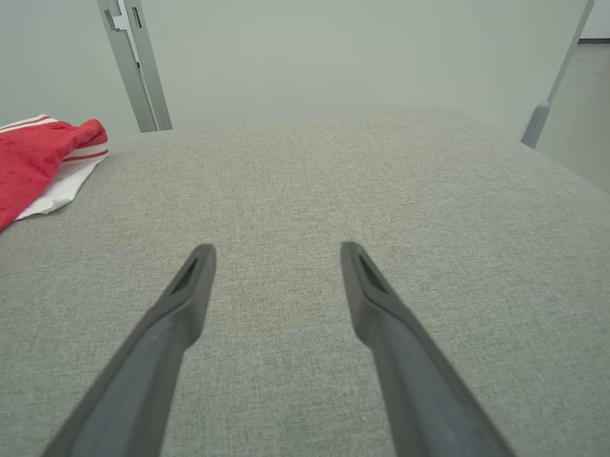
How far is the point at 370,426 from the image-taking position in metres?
0.154

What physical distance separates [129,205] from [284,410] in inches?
8.28

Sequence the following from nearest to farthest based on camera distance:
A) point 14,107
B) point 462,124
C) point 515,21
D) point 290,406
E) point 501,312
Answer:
point 290,406, point 501,312, point 462,124, point 14,107, point 515,21

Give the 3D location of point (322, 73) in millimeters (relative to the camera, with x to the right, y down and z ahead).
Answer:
(38, -347, 709)

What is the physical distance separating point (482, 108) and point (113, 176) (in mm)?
889

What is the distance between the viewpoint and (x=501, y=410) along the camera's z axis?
6.42 inches

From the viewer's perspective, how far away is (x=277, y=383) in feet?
0.538

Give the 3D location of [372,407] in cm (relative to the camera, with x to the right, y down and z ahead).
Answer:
(3.3, 8.9, 15.9)

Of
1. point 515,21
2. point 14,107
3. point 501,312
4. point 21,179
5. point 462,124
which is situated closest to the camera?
point 501,312

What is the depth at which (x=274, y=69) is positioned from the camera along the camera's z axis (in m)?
0.681

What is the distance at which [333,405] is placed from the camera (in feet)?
0.522

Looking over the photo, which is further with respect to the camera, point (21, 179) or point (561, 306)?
point (21, 179)

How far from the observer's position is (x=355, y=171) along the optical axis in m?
0.314

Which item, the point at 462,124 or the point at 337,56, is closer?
the point at 462,124

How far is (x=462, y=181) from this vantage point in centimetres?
31.0

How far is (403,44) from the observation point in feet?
2.333

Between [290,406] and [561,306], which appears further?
[561,306]

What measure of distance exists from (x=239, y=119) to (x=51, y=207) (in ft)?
1.766

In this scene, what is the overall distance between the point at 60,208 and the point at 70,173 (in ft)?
0.230

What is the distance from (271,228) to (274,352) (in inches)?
3.93

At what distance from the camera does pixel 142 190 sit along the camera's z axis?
0.912 ft

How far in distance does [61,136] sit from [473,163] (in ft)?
1.357

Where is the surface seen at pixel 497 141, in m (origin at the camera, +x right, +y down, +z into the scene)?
(0.227, -0.103, 0.396)
